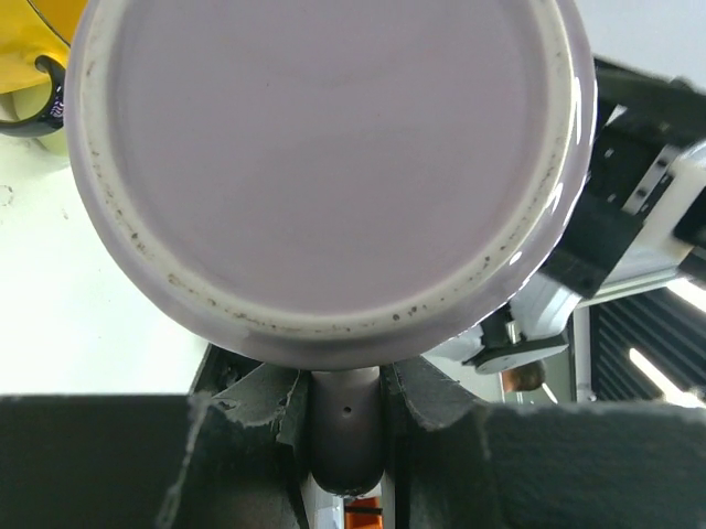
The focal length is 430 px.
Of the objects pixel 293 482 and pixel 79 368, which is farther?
pixel 79 368

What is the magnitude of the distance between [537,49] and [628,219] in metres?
0.232

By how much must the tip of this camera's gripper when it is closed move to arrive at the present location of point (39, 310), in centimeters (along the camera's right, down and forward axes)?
(-18.6, 0.6, 10.3)

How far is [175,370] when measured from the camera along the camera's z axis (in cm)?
38.8

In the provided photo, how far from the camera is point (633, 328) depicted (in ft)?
10.383

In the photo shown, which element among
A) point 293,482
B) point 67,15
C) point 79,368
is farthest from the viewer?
point 79,368

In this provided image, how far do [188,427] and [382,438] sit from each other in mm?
74

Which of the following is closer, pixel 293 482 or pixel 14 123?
pixel 293 482

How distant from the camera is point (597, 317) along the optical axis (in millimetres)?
3568

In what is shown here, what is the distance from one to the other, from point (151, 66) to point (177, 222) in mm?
33

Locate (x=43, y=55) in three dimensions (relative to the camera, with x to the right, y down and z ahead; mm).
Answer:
(-146, -101, 202)

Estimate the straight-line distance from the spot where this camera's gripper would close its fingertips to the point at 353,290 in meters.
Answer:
0.070

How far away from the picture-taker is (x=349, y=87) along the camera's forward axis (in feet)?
0.283

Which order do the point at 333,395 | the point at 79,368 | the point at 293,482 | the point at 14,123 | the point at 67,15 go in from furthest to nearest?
the point at 79,368
the point at 67,15
the point at 14,123
the point at 333,395
the point at 293,482

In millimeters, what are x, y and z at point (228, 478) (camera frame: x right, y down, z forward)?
(-13, 22, 45)

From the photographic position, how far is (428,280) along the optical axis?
0.265ft

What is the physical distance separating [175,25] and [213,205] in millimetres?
39

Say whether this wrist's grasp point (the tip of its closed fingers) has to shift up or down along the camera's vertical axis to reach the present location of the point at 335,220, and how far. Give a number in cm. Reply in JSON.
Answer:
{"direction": "up", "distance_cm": 2.7}

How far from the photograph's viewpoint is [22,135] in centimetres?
20.8

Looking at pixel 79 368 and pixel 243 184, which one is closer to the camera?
pixel 243 184

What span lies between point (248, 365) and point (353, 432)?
42.0cm

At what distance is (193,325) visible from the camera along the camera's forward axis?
0.082 metres

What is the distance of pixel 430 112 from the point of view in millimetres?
85

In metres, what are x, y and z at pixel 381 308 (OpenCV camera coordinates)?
(0.005, 0.007, 0.080)

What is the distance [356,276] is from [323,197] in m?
0.016

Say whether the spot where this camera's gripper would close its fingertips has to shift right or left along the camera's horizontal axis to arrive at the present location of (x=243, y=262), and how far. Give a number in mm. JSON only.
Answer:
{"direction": "left", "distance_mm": 21}

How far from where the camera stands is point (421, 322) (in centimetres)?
8.0
